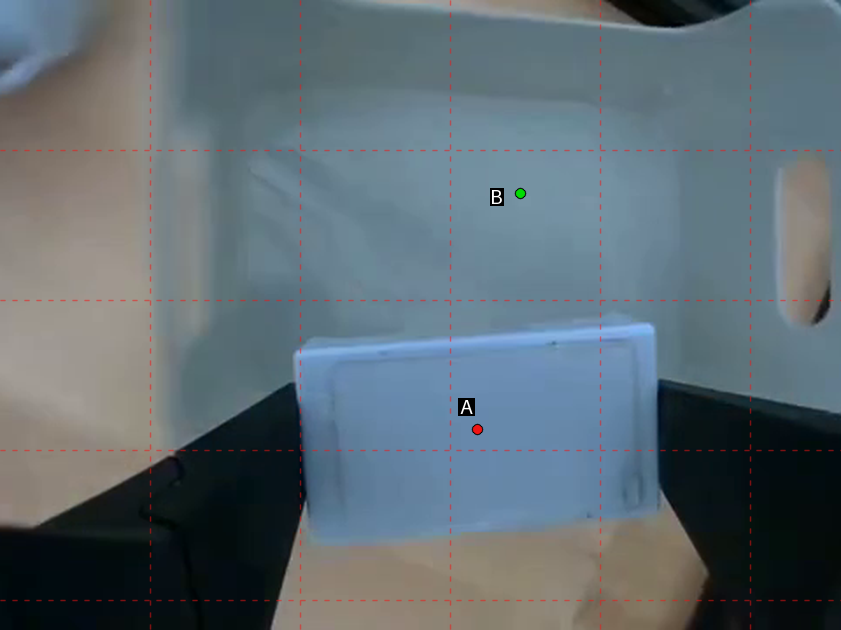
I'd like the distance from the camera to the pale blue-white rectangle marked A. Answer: Somewhere near 0.097 metres.
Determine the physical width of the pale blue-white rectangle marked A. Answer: About 0.034 metres across.
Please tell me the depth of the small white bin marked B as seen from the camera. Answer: 0.227 metres or so.
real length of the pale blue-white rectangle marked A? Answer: Roughly 0.060 metres.
